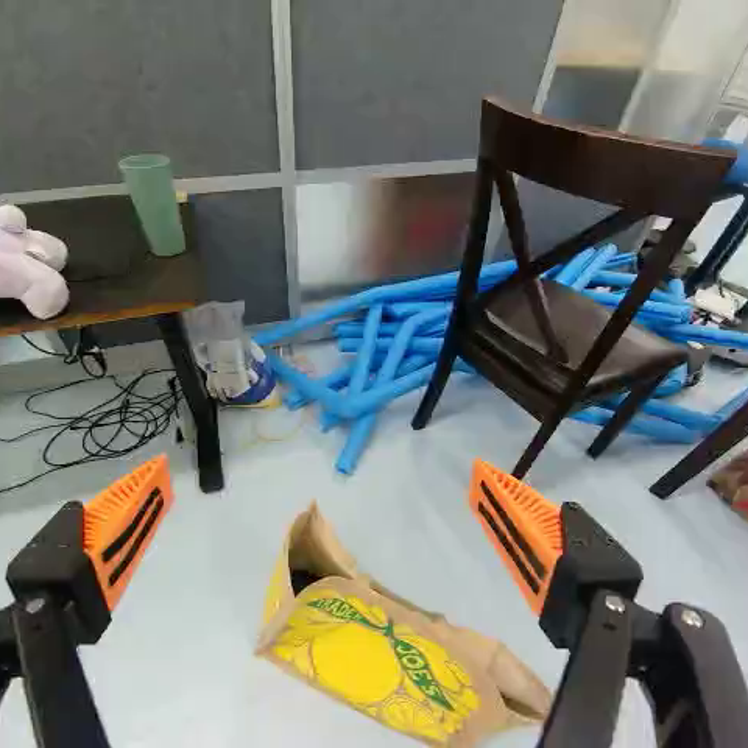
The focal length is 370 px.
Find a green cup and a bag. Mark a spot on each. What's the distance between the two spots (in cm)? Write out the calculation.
Green cup: pixel (145, 172), depth ≈ 65.7 cm
Bag: pixel (443, 684), depth ≈ 63.2 cm
Gap across the image ≈ 103.6 cm
Depth gap = 65.7 - 63.2 = 2.5 cm
Distance = sqrt(gap across the image^2 + depth gap^2) = sqrt(103.6^2 + 2.5^2) = 103.6 cm
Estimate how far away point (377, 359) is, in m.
1.393
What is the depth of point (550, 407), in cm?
81.1
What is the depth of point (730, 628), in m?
0.854
